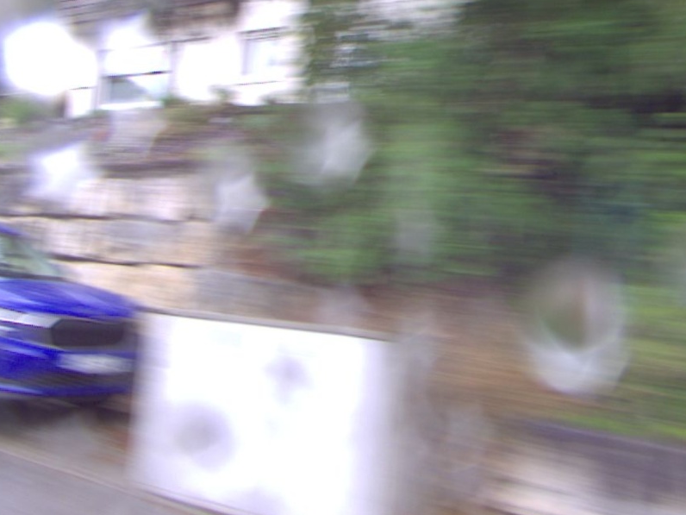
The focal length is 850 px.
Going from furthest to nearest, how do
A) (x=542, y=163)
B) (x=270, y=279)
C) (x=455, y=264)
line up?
(x=270, y=279), (x=455, y=264), (x=542, y=163)

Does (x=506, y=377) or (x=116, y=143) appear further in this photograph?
(x=116, y=143)

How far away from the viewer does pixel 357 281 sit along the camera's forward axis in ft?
22.1

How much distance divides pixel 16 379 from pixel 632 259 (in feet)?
15.4

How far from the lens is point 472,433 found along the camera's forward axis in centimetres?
535

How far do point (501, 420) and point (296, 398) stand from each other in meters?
1.35

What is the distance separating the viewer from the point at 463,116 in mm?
6045

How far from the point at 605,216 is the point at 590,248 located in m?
0.26

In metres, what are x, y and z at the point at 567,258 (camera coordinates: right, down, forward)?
(1.61, 0.00, 5.96)

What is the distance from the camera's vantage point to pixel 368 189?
6.61m

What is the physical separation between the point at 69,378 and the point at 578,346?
396cm

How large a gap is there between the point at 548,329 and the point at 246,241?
326 cm

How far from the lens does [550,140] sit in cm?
600

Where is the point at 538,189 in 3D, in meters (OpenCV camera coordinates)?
(1.52, -0.51, 6.51)

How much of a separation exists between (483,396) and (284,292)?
6.93ft

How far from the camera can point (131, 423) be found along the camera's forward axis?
25.8ft

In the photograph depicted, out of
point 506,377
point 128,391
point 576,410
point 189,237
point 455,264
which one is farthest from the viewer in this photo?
point 189,237

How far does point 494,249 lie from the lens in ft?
20.4

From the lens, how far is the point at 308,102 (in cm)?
845

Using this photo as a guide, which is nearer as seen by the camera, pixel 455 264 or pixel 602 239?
pixel 602 239

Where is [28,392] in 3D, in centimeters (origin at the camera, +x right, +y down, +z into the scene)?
(-235, 99, 670)

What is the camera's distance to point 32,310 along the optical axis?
22.5 ft

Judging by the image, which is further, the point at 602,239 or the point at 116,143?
the point at 116,143
